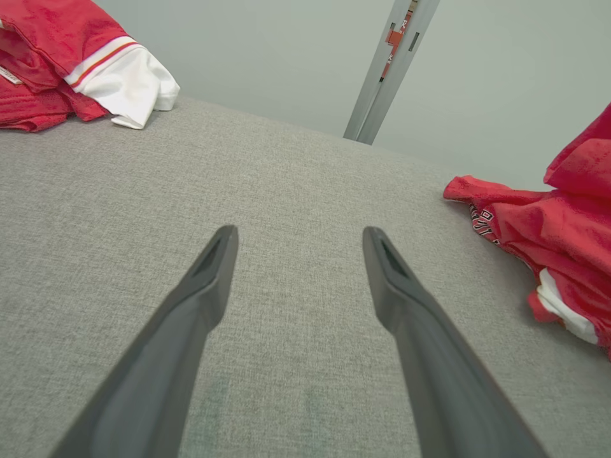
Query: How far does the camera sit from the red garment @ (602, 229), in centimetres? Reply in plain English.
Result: From where the picture was taken, the red garment @ (602, 229) is about 21.6cm away.
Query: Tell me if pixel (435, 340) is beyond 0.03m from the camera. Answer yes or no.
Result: yes
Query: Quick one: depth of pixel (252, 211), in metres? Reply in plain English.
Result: Relative to the camera, pixel (252, 211) sits at a depth of 0.247m.
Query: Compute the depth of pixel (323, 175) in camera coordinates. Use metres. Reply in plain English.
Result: From the lens, pixel (323, 175) is about 0.319m away.
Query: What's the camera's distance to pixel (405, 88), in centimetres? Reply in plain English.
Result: Relative to the camera, pixel (405, 88) sits at a depth of 67.1cm.
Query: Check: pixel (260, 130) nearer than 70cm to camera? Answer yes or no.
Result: yes
